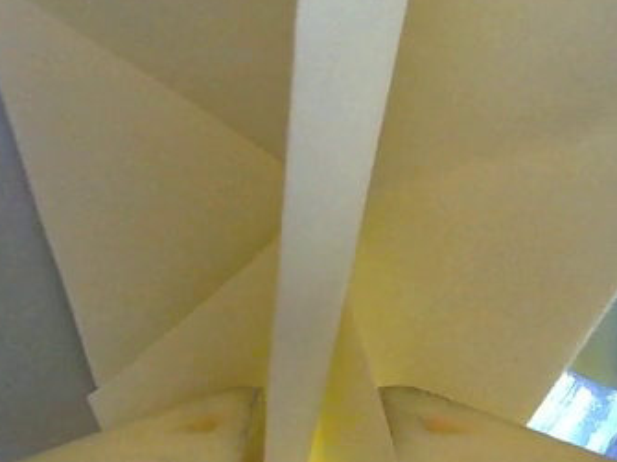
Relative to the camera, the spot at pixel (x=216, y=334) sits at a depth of 0.082 meters.
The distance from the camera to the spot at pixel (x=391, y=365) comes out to 0.088 meters.
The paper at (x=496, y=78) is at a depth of 0.069 meters.
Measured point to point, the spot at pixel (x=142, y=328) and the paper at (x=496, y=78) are 0.047 meters apart.
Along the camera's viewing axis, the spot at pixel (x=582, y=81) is 0.068 meters out.
